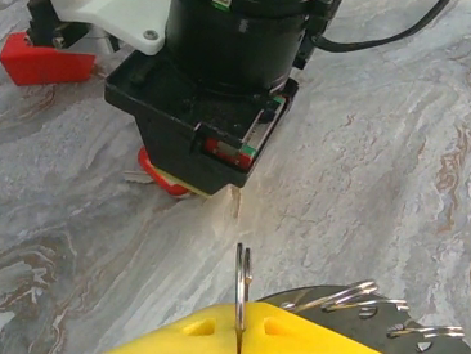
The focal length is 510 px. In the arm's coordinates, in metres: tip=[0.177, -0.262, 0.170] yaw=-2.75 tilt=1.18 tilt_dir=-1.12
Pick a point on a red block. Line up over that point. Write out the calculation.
Red block: at (30, 65)
Going straight down, the gripper lands: below the picture
Gap right in the picture: about -0.172 m
Gap up in the picture: about 0.255 m
Picture right, in the arm's axes = (cos(yaw), sin(yaw)) = (cos(-2.75), sin(-2.75)) = (-0.924, -0.382)
Picture up, in the arm's axes = (-sin(yaw), cos(yaw)) = (0.382, -0.924)
Move = gap right * picture right + gap up * picture up = -0.172 * (-0.924, -0.382) + 0.255 * (0.382, -0.924) = (0.256, -0.170) m
Goal = tip + move = (0.177, -0.262) + (0.256, -0.170) = (0.433, -0.432) m
Distance to move = sqrt(0.256^2 + (-0.170)^2) = 0.307 m
Already lined up (within 0.02 m)? 0.307 >= 0.02, so no
